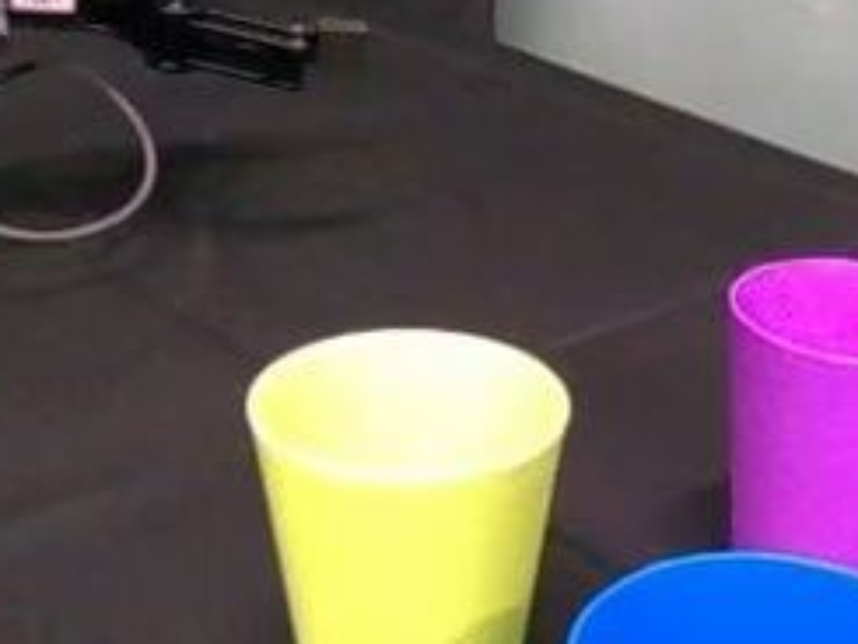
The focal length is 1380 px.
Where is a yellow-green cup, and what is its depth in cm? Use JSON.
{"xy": [407, 442], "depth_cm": 30.8}
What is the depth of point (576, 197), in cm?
62.9
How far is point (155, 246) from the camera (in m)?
0.539
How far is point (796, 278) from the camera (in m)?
0.363
